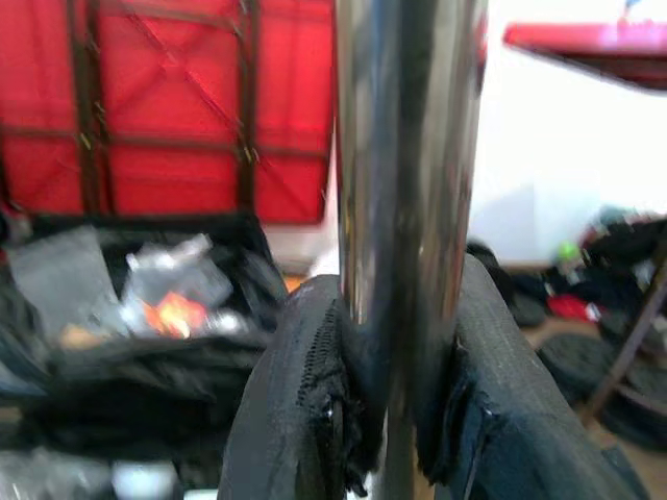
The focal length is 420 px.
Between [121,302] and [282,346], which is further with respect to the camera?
[121,302]

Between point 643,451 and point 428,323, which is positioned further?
point 643,451

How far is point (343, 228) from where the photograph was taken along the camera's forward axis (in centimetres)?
6.2

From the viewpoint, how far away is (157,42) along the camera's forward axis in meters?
1.013

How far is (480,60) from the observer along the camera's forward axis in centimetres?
5.9

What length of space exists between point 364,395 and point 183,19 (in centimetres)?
116.2

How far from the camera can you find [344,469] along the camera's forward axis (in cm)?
6.3

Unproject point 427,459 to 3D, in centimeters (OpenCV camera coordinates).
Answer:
(1.5, 3.6, 7.0)

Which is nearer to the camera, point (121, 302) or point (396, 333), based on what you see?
point (396, 333)

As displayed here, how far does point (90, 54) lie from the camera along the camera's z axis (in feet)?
3.209

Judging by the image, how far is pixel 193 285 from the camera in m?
0.800

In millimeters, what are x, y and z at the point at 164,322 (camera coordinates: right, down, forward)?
(-309, 140, 763)

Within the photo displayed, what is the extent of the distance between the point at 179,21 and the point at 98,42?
0.635 ft

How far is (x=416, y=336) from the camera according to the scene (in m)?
0.061

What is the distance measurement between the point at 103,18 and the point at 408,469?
1.200m

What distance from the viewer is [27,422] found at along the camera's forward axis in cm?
53.5

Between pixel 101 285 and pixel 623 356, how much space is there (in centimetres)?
104.4

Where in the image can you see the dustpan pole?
(400, 156)
